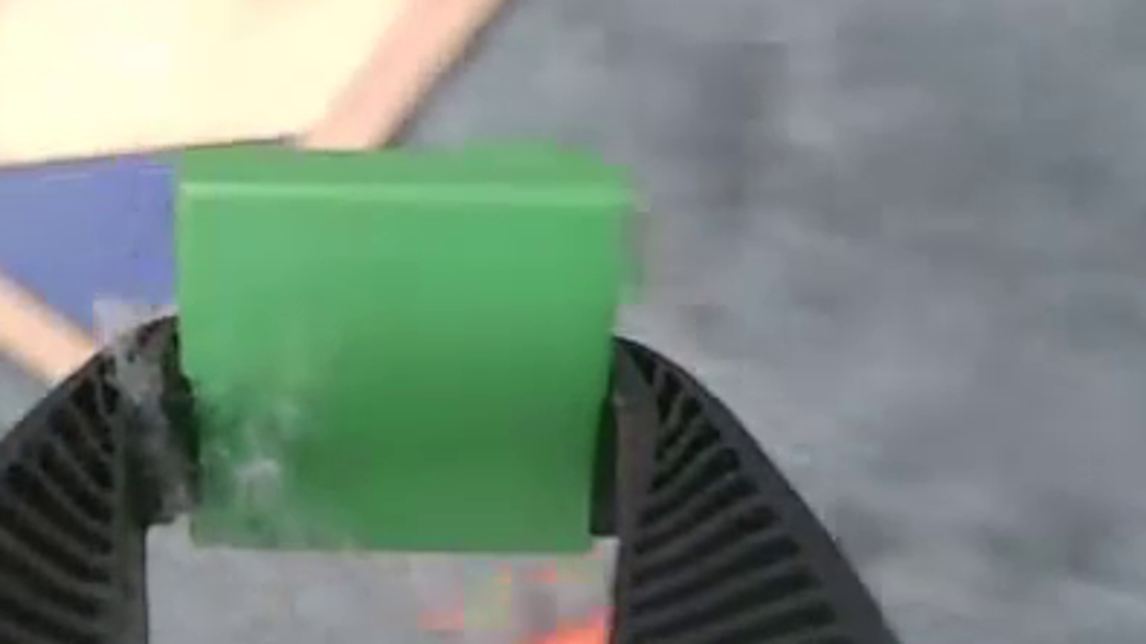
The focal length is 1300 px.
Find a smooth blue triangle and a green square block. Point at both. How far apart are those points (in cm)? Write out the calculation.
Smooth blue triangle: at (79, 230), depth: about 22.8 cm
Green square block: at (491, 294), depth: about 11.6 cm
Difference in the image plane: about 6.8 cm
Depth difference = 22.8 - 11.6 = 11.2 cm
Straight-line distance = sqrt(difference in the image plane^2 + depth difference^2) = sqrt(6.8^2 + 11.2^2) = 13.1 cm
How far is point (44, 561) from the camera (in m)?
0.095
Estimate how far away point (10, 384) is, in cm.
23.2
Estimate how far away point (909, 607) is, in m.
0.251
